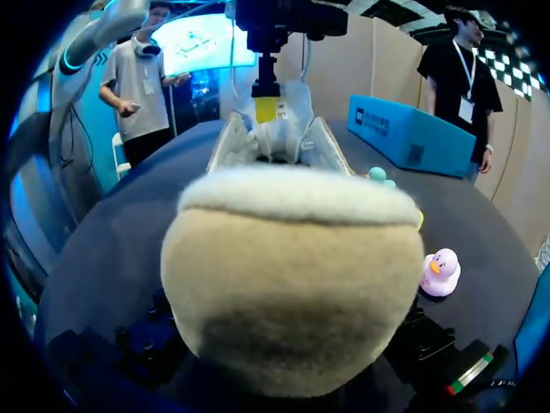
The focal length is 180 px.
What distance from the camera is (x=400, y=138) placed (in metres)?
0.310

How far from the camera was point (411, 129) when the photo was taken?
0.274 metres

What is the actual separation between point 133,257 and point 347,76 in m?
1.941

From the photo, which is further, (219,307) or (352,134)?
(352,134)

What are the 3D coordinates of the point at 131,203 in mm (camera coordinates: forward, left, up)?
(235, 239, 6)

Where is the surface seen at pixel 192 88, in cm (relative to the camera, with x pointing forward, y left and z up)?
(153.0, 91.0, 127.5)

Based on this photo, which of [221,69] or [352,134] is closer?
[352,134]

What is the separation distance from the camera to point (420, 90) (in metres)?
1.280

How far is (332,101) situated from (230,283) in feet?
6.184

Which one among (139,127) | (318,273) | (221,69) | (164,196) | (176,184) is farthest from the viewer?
(221,69)

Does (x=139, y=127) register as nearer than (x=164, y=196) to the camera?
No

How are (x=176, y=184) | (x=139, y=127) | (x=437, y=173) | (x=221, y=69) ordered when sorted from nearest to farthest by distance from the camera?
(x=176, y=184)
(x=437, y=173)
(x=139, y=127)
(x=221, y=69)

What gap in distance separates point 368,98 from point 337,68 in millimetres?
1367

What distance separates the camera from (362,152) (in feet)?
1.291

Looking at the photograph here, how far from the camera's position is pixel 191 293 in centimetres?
4.0

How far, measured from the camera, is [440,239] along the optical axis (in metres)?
0.158

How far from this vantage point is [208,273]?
0.127ft

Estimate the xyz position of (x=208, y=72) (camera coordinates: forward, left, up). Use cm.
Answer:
(152.9, 76.4, 147.9)

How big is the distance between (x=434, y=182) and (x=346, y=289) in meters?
0.419

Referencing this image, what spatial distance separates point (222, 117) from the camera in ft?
6.252

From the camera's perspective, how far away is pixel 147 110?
0.728 m

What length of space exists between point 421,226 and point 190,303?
254 millimetres

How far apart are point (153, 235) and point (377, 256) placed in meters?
0.222
